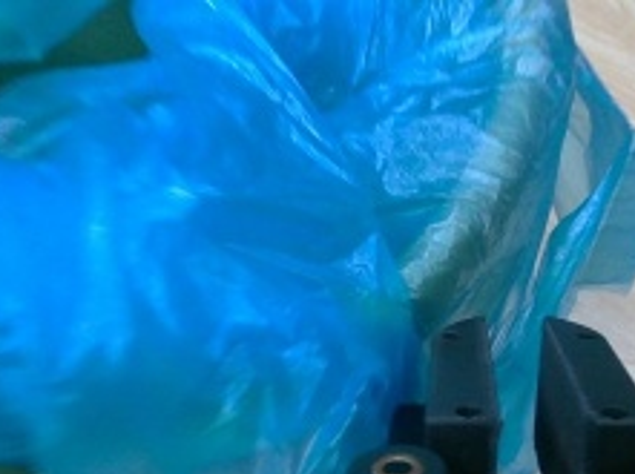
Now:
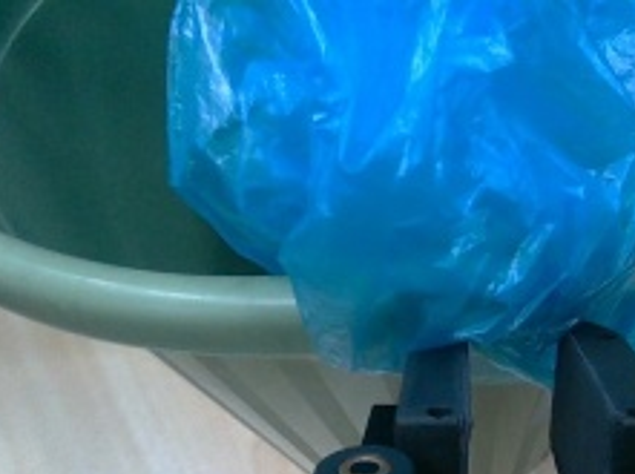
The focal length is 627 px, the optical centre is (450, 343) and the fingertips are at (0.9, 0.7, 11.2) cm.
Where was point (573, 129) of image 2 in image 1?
[305, 233]
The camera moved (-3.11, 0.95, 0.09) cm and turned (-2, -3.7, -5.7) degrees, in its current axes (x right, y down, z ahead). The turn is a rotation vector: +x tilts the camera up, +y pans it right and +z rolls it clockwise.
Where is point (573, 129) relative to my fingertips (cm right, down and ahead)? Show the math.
Match in image 1: (305, 233)
Lens distortion: small
Without the rotation = (305, 233) rotated by (2, 3.7, 5.7) degrees = (359, 200)
Disparity in x = 359 − 573 = -214 px
Pixels from centre = 359 − 450 = -91 px
Depth = (focal length × move right − pixels from centre × move ahead) ÷ disparity = (627 × (-3.11) − (-91) × 0.09) ÷ (-214) = (-1949.97 − (-8.19)) ÷ (-214) = -1941.78 ÷ (-214) = 9.1 cm
Right of the camera = (x − centre x) × depth ÷ focal length = (573 − 450) × 9.1 ÷ 627 = 1.8 cm
Down from the camera = (y − centre y) × depth ÷ focal length = (129 − 343) × 9.1 ÷ 627 = -3.1 cm
Offset = (right, down, depth) − fingertips = (1.8, -3.1, 9.1) − (0.9, 0.7, 11.2) = (0.9, -3.8, -2.1) cm
Between the fingers? no
